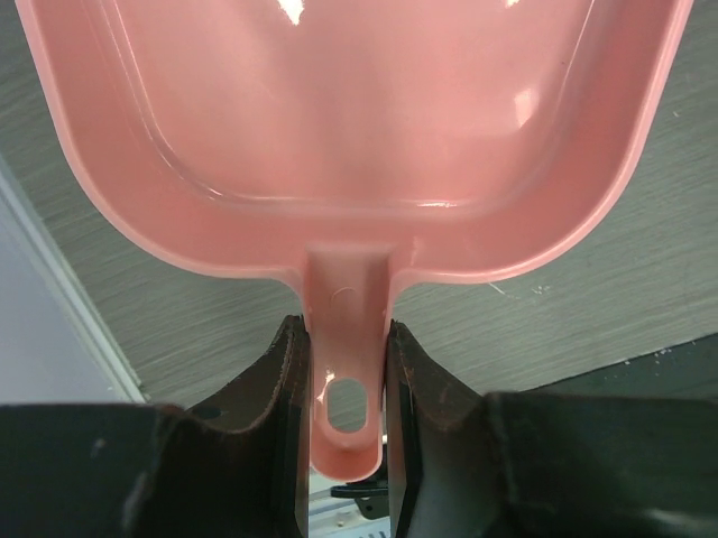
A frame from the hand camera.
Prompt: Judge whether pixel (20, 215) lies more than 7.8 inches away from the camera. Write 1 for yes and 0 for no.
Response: 1

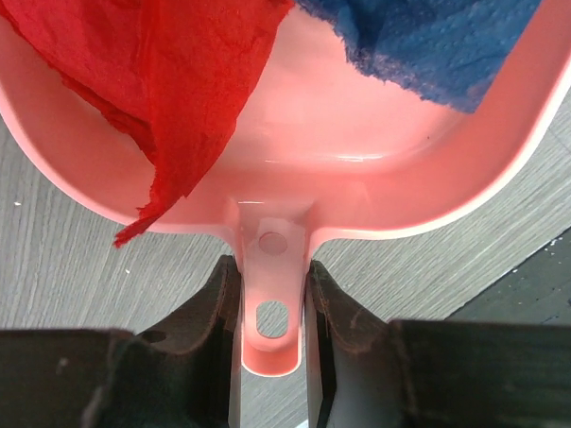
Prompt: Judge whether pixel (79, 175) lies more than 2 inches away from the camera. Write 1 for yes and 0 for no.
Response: 1

